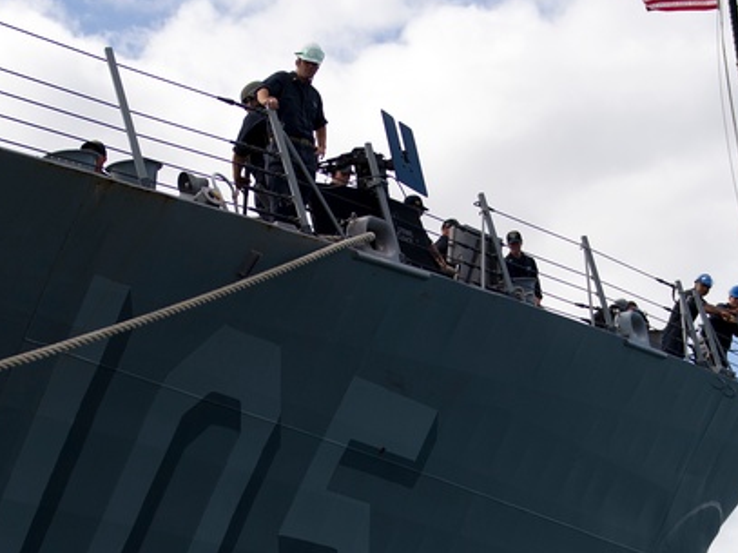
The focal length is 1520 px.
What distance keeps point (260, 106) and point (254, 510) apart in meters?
2.53

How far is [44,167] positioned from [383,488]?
10.0 feet

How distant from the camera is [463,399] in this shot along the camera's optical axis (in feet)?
31.9

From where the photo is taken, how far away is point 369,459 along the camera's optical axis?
9.30m

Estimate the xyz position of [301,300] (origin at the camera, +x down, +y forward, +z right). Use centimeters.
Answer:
(14, 878, -38)

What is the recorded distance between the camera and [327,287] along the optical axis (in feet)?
29.2

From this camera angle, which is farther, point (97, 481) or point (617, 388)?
point (617, 388)

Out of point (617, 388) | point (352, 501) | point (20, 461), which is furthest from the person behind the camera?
point (617, 388)

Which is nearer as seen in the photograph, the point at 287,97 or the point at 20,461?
the point at 20,461

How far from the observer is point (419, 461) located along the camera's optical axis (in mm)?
9551

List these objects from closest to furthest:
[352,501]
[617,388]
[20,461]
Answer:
[20,461] < [352,501] < [617,388]

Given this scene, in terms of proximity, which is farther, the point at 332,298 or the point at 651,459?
the point at 651,459

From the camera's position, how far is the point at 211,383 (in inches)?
332

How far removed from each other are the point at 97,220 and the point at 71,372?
2.59ft

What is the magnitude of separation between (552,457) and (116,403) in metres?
3.59

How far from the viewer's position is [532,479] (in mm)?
10360

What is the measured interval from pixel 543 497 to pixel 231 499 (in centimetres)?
277

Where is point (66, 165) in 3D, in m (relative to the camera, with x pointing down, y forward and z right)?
(-0.54, 7.71, -1.49)

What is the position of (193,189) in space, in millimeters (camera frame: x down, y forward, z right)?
(-471, 8517, -961)

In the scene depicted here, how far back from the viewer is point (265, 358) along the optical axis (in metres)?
8.68

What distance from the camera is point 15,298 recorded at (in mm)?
7745

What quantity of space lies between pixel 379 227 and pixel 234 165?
0.95 m

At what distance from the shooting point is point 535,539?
34.6 feet
